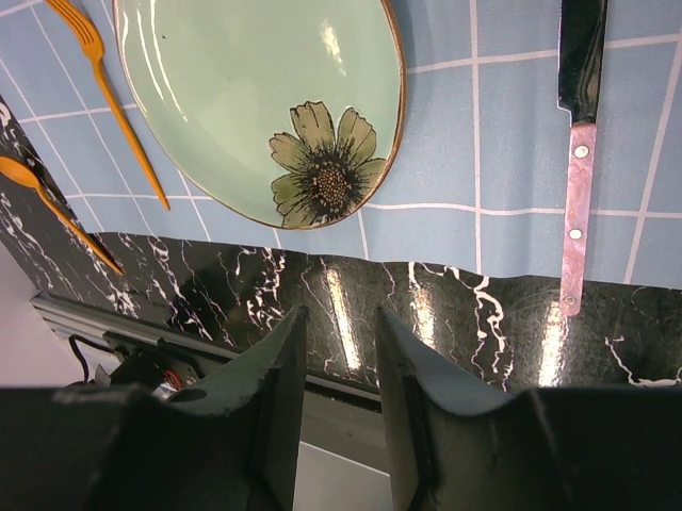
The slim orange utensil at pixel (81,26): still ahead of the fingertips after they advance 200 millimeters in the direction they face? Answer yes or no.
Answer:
yes
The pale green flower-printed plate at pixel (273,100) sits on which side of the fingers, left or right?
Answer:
left
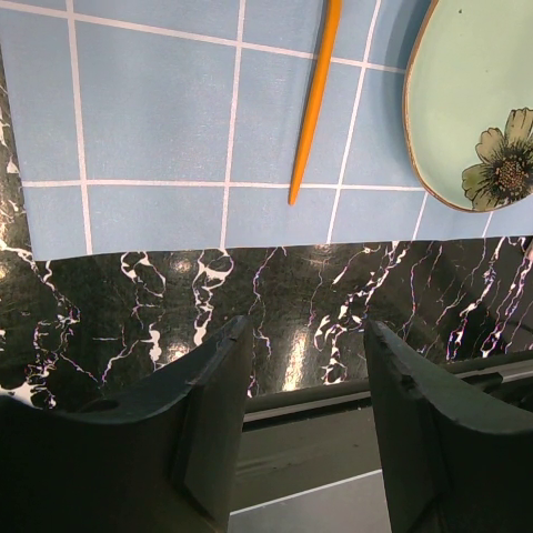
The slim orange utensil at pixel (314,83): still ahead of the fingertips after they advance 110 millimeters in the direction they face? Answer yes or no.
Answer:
yes
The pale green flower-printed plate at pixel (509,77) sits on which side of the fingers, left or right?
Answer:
right
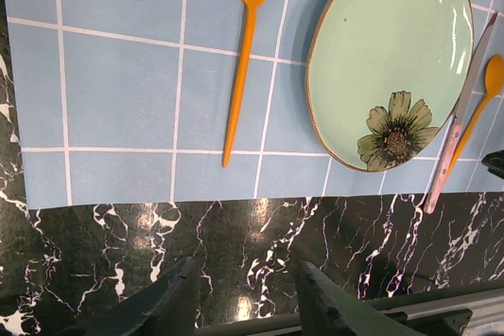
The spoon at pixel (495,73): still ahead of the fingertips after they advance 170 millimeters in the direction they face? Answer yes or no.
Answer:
yes
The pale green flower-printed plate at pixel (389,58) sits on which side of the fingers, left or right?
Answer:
right
